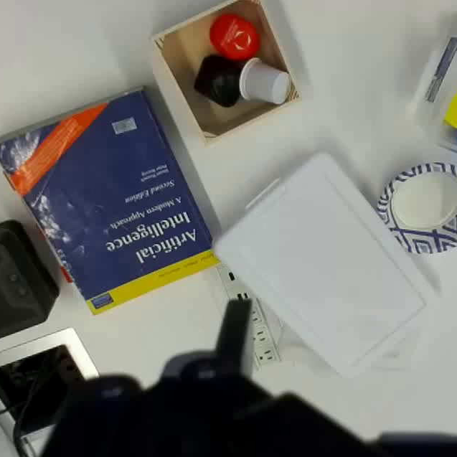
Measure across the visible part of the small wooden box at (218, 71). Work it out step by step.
Real size ≈ 13.2 cm
Opposite edges: (180, 89), (278, 43)
Apparent size = sqrt((278 - 180)^2 + (89 - 43)^2) = 108 px
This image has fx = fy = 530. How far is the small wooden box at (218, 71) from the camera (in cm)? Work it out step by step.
Depth = focal length * real size / apparent size = 530 * 13.2 / 108 = 64.8 cm
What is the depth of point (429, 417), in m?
1.008
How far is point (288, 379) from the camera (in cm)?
89.2
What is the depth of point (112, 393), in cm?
10.5
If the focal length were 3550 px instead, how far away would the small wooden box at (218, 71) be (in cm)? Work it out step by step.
Depth = focal length * real size / apparent size = 3550 * 13.2 / 108 = 433.9 cm
